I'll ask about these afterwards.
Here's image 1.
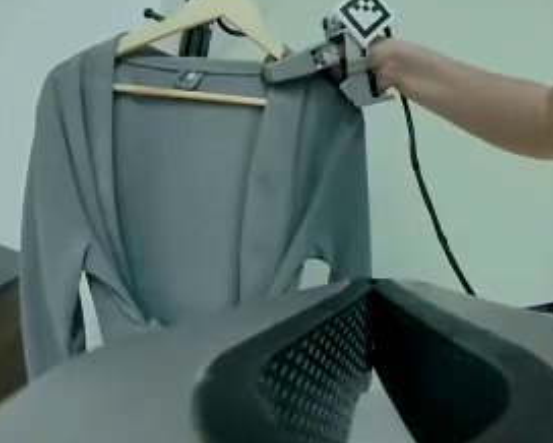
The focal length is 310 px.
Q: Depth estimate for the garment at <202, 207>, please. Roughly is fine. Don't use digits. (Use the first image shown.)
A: forty-six centimetres
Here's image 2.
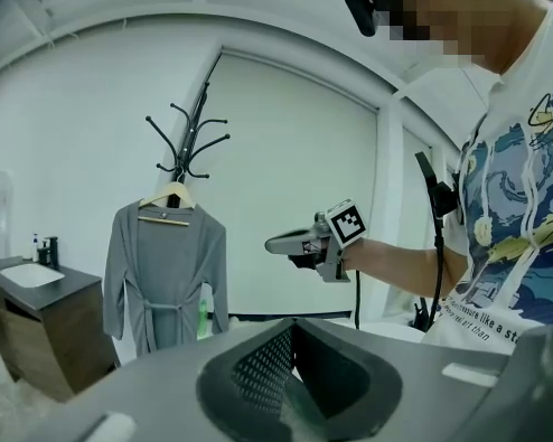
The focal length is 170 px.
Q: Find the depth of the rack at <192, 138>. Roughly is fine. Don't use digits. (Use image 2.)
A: sixty-eight centimetres
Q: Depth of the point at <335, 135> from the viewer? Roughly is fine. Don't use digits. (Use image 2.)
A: one hundred twenty-six centimetres
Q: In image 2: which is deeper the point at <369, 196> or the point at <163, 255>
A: the point at <369, 196>
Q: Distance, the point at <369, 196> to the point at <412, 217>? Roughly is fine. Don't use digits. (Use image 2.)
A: sixty-five centimetres
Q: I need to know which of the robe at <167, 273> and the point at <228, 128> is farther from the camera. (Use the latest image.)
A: the point at <228, 128>
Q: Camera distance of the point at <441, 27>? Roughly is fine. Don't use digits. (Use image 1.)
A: seventy-two centimetres
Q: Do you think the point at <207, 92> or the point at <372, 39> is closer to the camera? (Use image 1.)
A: the point at <372, 39>
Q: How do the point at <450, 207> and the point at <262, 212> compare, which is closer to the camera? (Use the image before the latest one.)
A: the point at <262, 212>
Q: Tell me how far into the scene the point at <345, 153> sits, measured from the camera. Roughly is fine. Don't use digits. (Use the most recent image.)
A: one hundred twenty-eight centimetres
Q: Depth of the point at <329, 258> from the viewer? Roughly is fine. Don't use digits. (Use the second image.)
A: thirty centimetres
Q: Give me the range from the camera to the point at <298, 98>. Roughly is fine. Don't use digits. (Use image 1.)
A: forty centimetres
